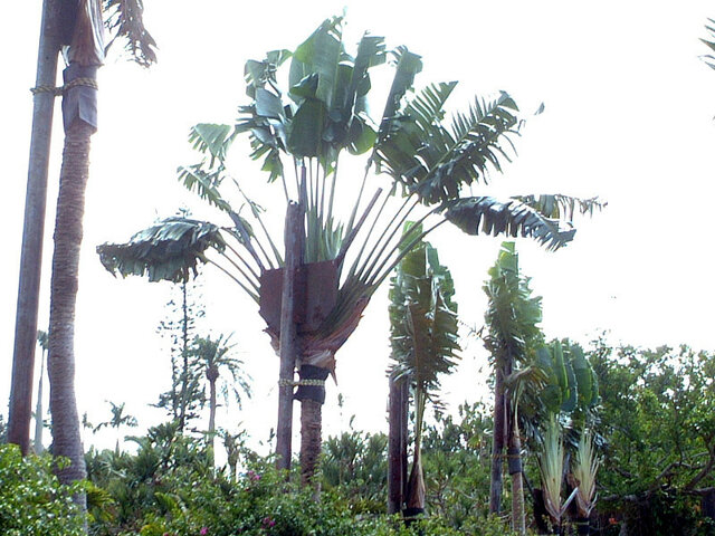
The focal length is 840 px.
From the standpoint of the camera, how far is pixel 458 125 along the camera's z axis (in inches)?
459

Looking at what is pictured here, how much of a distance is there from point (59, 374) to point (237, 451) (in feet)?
9.52

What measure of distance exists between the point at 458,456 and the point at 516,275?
10876 millimetres

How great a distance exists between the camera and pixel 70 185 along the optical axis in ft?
28.5

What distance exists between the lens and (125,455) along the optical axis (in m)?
19.5

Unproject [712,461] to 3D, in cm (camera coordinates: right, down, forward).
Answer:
(840, 459, 1981)

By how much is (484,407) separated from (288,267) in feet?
42.4

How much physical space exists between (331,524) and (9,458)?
3.25 meters

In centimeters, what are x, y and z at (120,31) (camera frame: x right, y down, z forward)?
(-293, -291, 1031)

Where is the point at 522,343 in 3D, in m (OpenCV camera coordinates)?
(2.97, 1.36, 15.05)

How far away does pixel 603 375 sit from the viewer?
979 inches

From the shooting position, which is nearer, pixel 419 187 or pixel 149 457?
pixel 419 187

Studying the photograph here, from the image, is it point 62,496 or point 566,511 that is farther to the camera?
point 566,511

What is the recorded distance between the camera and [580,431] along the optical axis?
767 inches

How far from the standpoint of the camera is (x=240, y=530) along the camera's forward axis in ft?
25.6

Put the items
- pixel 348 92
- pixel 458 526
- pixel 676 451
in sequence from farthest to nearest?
1. pixel 676 451
2. pixel 458 526
3. pixel 348 92

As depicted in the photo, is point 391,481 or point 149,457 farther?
point 149,457

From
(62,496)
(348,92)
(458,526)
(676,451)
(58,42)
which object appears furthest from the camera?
(676,451)

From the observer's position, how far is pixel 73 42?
911 centimetres

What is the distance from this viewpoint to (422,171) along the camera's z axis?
11.7 meters

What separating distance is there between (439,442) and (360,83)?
64.6 ft

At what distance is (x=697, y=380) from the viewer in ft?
77.7

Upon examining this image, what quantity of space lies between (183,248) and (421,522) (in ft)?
16.9
